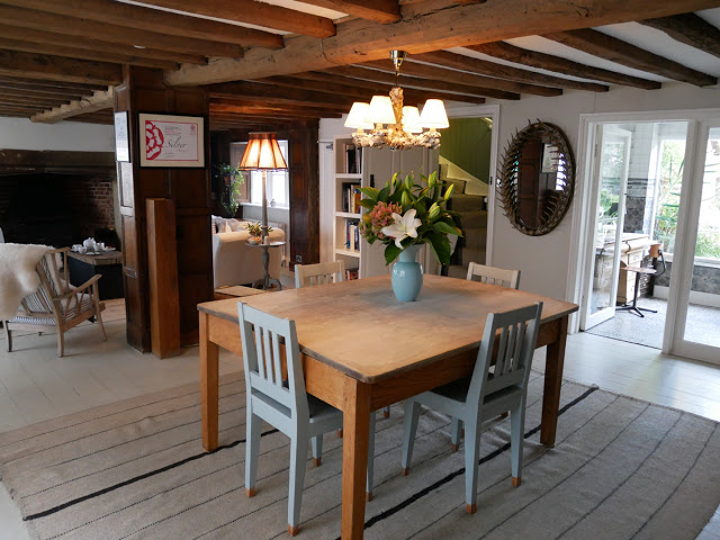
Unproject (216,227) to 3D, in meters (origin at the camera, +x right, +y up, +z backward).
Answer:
(-2.09, 0.61, -7.93)

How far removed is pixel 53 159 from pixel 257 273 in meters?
3.48

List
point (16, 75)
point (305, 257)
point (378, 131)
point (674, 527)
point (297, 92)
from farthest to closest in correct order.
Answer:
point (305, 257), point (297, 92), point (16, 75), point (378, 131), point (674, 527)

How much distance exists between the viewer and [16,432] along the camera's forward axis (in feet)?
9.91

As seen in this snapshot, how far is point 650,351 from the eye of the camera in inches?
181

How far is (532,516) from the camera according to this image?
2.37 meters

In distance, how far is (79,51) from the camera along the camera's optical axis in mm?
3373

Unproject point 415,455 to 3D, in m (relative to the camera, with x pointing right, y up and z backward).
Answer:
(0.29, -0.97, -2.85)

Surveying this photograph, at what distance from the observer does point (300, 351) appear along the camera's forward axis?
2.13m

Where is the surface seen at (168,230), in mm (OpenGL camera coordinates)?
(-1431, 298, -4070)

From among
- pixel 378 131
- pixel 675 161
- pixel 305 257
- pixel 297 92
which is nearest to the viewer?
pixel 378 131

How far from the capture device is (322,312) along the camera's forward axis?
8.55ft

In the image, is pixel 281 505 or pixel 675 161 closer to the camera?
pixel 281 505

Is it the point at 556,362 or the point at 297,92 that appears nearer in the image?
the point at 556,362

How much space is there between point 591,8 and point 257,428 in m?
2.10

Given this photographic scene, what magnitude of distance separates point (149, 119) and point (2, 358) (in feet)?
7.06

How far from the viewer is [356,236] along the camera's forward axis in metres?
6.19

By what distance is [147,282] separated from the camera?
14.0 ft

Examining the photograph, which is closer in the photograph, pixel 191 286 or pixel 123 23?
pixel 123 23

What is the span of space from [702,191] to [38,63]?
16.2 feet

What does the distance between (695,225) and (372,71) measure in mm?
2790

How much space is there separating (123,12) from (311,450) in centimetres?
229

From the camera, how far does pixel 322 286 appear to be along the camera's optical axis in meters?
3.17
